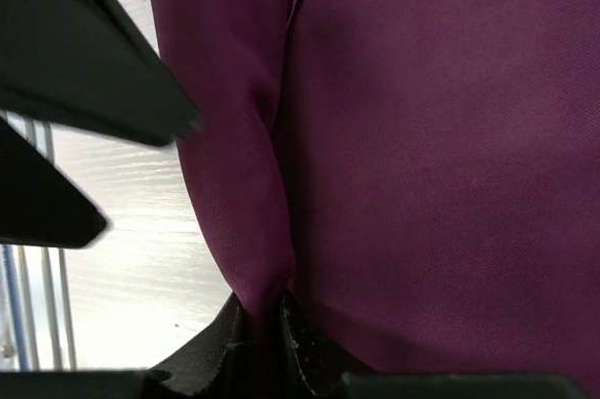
The left/right gap between the gripper fingers and the cloth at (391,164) measures 4.0cm right.
The distance from the camera to the cloth is 12.3cm.
